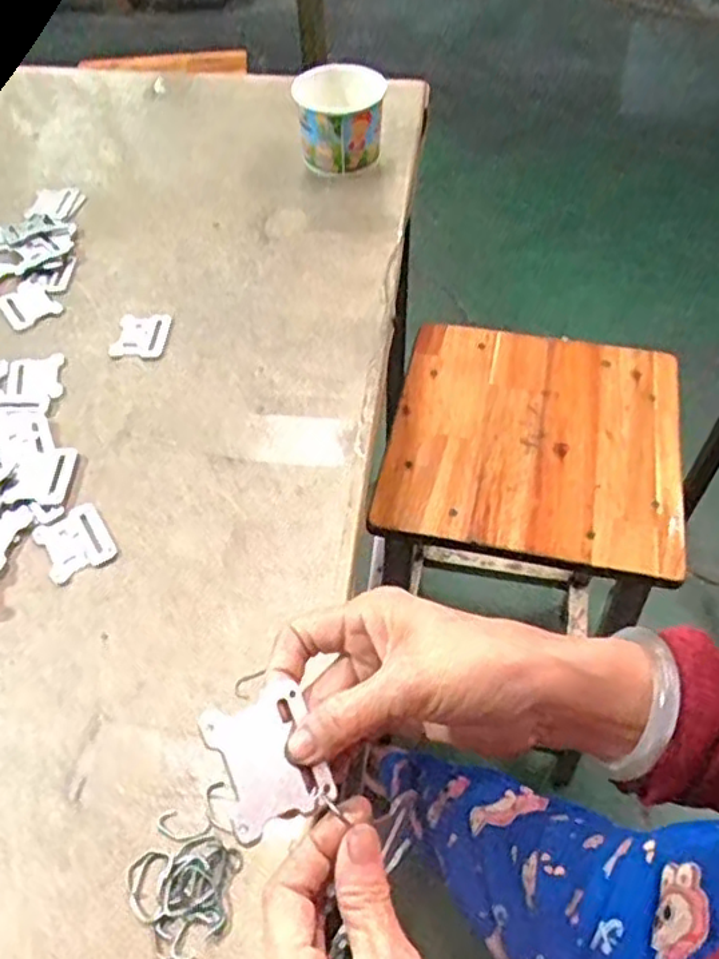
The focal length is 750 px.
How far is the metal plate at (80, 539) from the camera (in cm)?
51.7
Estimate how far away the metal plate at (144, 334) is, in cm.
64.0
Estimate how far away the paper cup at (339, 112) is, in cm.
76.5
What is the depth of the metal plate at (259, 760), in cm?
29.7
